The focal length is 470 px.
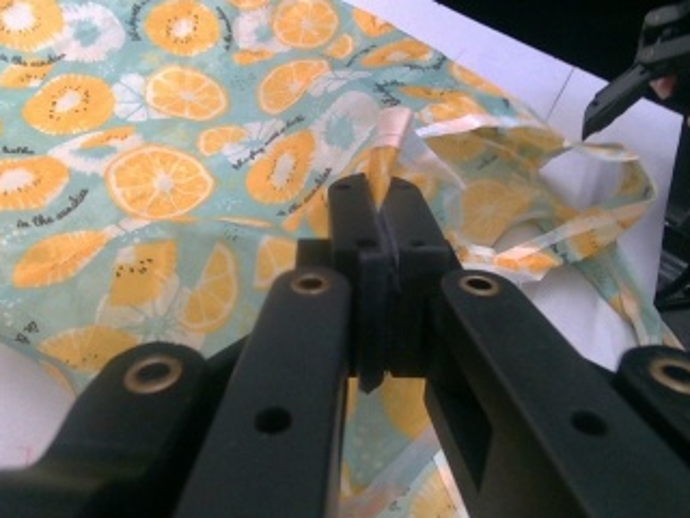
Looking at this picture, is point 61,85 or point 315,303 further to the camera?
point 61,85

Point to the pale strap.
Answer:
(387, 141)

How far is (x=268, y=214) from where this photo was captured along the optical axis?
0.234 m

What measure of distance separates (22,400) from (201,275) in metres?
0.087

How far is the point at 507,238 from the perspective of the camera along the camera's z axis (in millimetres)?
268

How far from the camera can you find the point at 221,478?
1.82 inches

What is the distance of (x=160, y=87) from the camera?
11.09 inches

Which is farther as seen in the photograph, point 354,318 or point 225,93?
point 225,93

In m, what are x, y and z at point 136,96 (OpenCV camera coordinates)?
(-0.124, -0.097, 0.275)

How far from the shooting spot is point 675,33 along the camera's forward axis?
0.901ft

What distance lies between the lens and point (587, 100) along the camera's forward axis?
409 millimetres

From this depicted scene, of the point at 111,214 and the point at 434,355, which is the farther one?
the point at 111,214

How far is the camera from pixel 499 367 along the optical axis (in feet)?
0.202

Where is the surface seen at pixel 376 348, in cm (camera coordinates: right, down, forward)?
(0.6, 1.7, 9.0)

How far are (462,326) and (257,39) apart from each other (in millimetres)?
294

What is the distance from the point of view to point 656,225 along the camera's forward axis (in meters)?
0.324

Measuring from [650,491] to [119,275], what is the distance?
0.184 m

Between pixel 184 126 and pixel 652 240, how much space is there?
307mm
